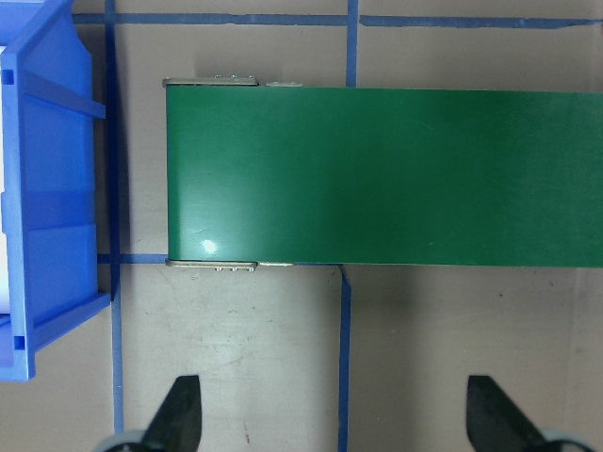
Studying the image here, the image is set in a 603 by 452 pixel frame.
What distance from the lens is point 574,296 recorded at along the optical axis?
45.4 cm

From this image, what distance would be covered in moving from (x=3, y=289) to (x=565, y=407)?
0.595 m

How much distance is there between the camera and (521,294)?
1.489 feet

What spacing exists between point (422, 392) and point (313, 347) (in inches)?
4.96

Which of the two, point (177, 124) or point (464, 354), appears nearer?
point (177, 124)

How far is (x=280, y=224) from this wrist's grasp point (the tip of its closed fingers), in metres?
0.229

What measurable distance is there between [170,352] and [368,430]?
0.746ft

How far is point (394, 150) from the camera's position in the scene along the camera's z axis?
1.225ft

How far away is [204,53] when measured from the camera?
1.421 ft

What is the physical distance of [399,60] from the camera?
43.3 cm

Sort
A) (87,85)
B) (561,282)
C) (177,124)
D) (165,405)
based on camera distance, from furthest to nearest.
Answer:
(561,282), (87,85), (177,124), (165,405)

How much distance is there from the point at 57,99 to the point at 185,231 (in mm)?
146

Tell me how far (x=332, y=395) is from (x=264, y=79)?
13.19 inches

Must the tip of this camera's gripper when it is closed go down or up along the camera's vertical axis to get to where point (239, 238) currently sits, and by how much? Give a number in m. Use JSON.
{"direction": "up", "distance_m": 0.048}

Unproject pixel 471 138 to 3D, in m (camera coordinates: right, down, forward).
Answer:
(0.143, -0.076, 0.372)

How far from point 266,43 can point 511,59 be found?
0.798 ft

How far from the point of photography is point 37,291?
34.3cm

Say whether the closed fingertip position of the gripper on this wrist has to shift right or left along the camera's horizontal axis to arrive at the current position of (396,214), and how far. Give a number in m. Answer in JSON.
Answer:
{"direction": "right", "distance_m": 0.067}

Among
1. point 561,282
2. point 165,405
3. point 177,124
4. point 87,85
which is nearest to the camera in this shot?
point 165,405

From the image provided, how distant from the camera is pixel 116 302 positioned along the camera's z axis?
456 mm

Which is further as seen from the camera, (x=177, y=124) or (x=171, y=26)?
(x=171, y=26)

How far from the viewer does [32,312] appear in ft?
1.068

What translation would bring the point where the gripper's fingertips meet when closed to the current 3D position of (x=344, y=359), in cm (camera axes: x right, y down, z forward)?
(3.0, 8.1, 30.0)

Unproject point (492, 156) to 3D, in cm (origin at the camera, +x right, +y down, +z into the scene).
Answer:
(16.1, -6.1, 37.4)

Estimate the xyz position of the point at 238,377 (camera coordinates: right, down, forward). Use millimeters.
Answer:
(-69, 158, 463)

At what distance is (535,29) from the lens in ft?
1.409

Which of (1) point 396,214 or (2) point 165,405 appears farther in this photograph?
(1) point 396,214
